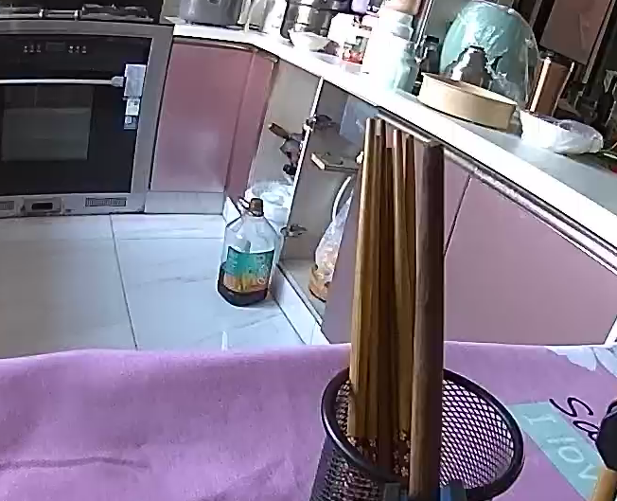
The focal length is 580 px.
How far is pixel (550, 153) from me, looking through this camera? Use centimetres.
106.7
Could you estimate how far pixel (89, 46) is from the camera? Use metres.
2.008
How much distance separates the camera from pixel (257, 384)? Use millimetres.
368
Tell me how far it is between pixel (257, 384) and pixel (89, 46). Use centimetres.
202.6
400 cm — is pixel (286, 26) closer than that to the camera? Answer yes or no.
yes
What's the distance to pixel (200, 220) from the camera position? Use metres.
2.454
